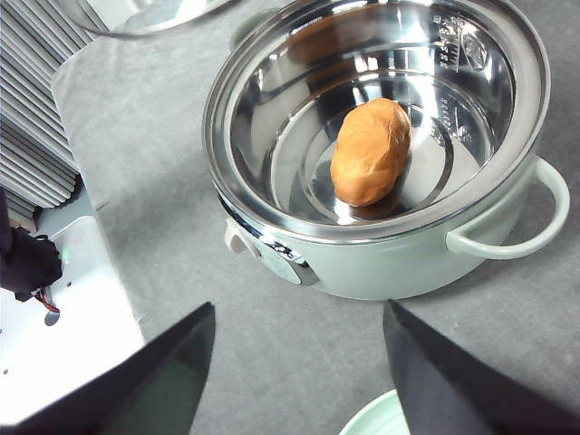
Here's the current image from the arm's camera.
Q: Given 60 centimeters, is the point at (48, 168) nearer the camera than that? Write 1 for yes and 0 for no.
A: 0
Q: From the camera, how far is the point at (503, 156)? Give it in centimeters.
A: 23.9 centimeters
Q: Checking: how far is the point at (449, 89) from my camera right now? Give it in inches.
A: 13.7 inches
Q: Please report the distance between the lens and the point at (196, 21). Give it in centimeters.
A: 62.0 centimeters
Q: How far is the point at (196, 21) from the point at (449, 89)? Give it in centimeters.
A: 43.3 centimeters
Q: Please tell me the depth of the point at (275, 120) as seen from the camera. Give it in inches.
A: 15.3 inches
